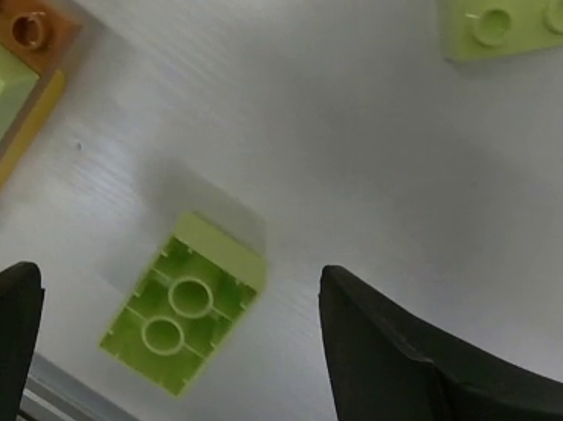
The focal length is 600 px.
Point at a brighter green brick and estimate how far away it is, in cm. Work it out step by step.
Pixel: (206, 278)
Endpoints: (142, 372), (230, 239)
Size in pixels = √((230 − 142)² + (372 − 239)²) = 159 px
Physical size ≈ 4.9 cm
Distance from the camera = focal length × physical size ÷ size in pixels = 600 × 4.9 ÷ 159 = 18.5 cm
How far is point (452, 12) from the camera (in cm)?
14.4
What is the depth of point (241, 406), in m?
0.21
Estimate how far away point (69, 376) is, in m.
0.22
